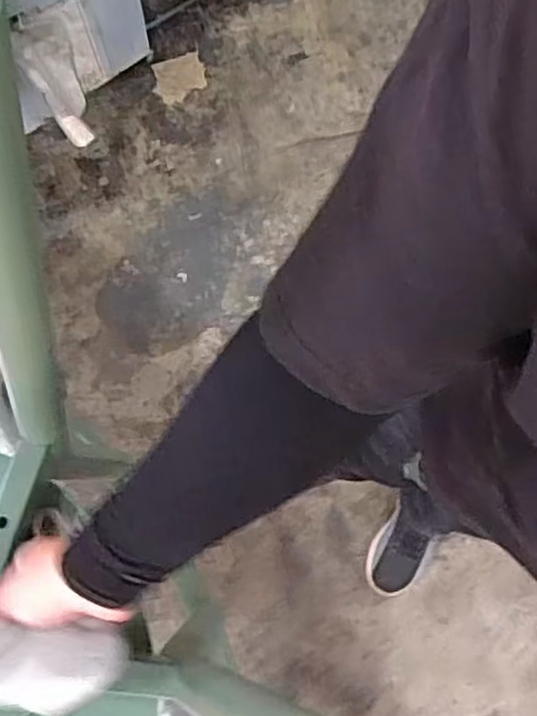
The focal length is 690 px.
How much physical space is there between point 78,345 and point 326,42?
89.4 centimetres

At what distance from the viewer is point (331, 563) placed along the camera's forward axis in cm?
129.8

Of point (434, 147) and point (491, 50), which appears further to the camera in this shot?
point (434, 147)

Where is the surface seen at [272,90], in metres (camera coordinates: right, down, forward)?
(0.008, -0.602, 1.538)

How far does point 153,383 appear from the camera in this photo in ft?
4.43

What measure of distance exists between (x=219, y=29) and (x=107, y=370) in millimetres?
845

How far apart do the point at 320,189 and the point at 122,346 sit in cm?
52.3

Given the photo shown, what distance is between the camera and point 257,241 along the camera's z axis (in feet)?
4.71

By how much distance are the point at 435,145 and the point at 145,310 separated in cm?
121.8

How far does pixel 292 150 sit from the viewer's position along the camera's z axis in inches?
59.13

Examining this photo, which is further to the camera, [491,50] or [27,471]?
[27,471]

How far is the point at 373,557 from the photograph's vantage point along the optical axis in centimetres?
125.8

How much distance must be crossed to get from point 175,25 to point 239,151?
1.162 feet

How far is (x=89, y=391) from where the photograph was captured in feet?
4.39

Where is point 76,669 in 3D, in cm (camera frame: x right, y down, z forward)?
(-13.0, 20.9, 45.9)

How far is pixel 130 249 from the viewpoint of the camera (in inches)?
56.14

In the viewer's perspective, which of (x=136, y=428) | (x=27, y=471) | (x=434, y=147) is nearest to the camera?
(x=434, y=147)

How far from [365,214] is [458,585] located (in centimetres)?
117.9

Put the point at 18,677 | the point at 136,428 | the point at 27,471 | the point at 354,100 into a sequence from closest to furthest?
the point at 18,677 → the point at 27,471 → the point at 136,428 → the point at 354,100

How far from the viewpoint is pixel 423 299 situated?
0.27 meters

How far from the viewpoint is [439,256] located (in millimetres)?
245

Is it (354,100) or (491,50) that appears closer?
(491,50)

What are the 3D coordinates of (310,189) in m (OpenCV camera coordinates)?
(0.087, -0.356, 1.446)
